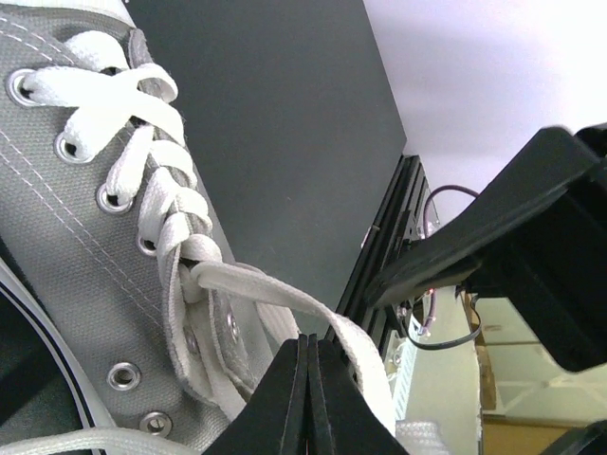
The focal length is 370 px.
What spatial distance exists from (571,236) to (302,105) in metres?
0.237

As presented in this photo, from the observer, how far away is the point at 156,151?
0.343 ft

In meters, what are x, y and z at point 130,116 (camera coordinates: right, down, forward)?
(-0.047, -0.031, 0.101)

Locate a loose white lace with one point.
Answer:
[275, 294]

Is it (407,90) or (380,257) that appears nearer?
(380,257)

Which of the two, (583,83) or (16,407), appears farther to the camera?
(583,83)

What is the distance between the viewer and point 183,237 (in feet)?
0.327

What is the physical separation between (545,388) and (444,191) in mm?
2432

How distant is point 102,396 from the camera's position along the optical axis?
0.336 ft

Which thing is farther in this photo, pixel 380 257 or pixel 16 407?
pixel 380 257

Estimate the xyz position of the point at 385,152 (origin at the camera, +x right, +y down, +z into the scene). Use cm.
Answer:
(11.4, -11.0, 52.1)

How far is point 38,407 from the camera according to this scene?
118 mm

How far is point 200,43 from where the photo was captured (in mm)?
219

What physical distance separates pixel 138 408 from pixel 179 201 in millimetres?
59

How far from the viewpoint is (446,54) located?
589mm

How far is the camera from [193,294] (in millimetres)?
99

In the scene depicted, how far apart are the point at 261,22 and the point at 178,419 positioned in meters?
0.281

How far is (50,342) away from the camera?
0.401 feet
